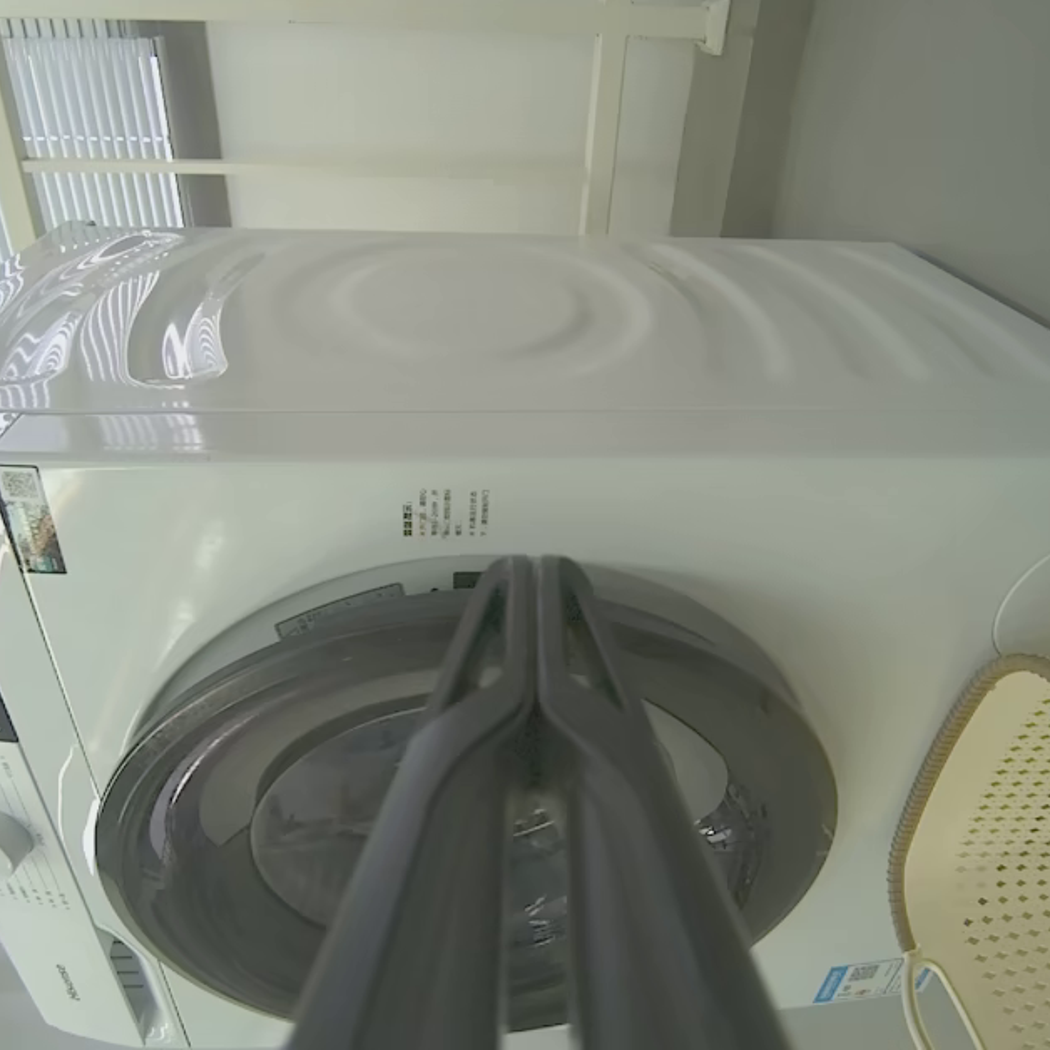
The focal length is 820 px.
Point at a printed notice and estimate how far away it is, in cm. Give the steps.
Position in the image: (442, 512)
Endpoints: (402, 512), (492, 515)
Apparent size = sqrt((492 - 402)^2 + (515 - 512)^2) = 90 px
True size ≈ 4.9 cm
Distance = focal length * true size / apparent size = 820 * 4.9 / 90 = 44.6 cm
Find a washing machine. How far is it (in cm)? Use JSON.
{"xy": [159, 492], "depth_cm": 42.9}
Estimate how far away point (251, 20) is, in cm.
115.5
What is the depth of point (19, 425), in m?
0.447
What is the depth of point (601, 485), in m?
0.446
